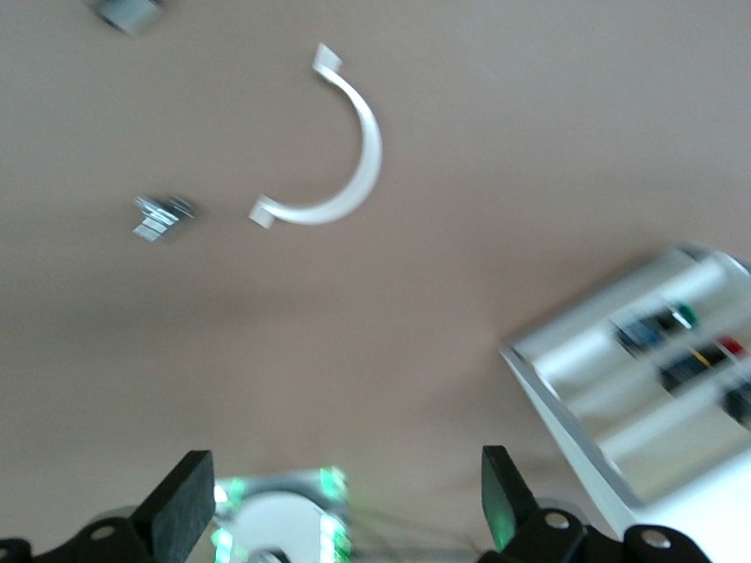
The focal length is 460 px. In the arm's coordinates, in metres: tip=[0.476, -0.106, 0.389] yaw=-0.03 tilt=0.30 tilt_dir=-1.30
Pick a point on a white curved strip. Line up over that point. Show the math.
White curved strip: at (266, 210)
Going straight down, the gripper lands at: (338, 219)
Offset right in the image: about -0.079 m
Offset up in the image: about 0.016 m
Image right, in the arm's axes = (cos(yaw), sin(yaw)) = (cos(-0.03), sin(-0.03)) = (1.000, -0.030)
Image up, in the arm's axes = (-sin(yaw), cos(yaw)) = (0.030, 1.000)
Move = offset right * image right + offset up * image up = -0.079 * (1.000, -0.030) + 0.016 * (0.030, 1.000) = (-0.079, 0.018) m
Goal = tip + move = (0.476, -0.106) + (-0.079, 0.018) = (0.397, -0.088) m
Length of the move = sqrt((-0.079)^2 + 0.018^2) = 0.081 m
Lined up already (within 0.02 m)? 0.081 >= 0.02, so no
